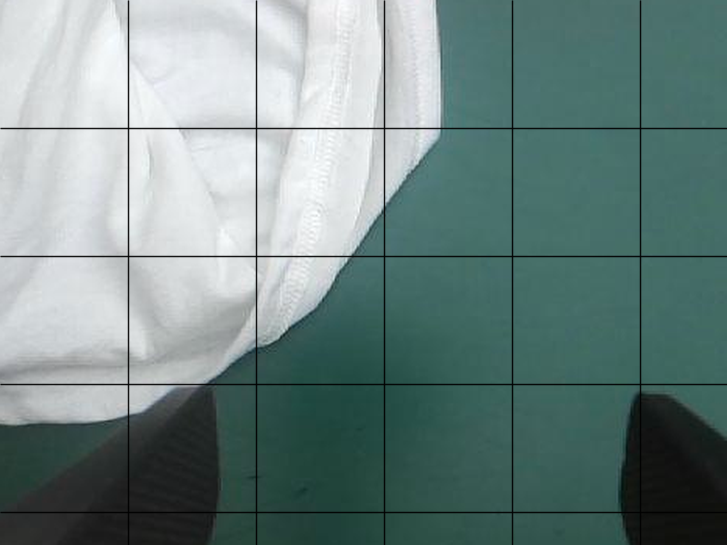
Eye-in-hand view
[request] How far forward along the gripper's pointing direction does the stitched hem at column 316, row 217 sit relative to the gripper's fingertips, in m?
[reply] 0.182 metres.
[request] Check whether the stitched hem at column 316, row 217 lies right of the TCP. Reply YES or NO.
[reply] NO.
